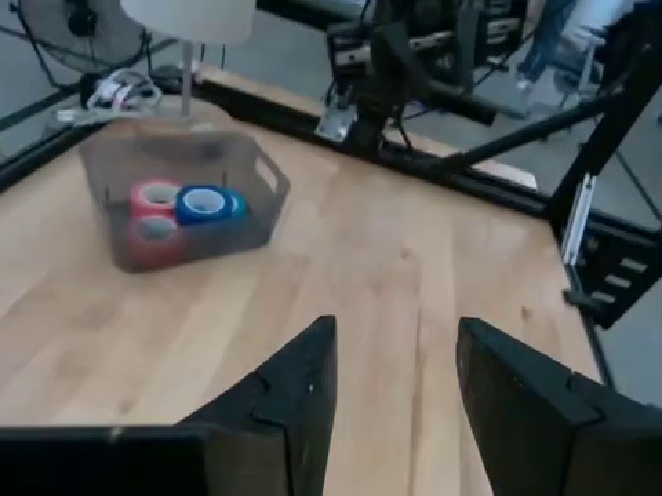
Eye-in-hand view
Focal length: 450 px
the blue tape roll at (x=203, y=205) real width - 0.06 m
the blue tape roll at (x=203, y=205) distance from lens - 0.49 m
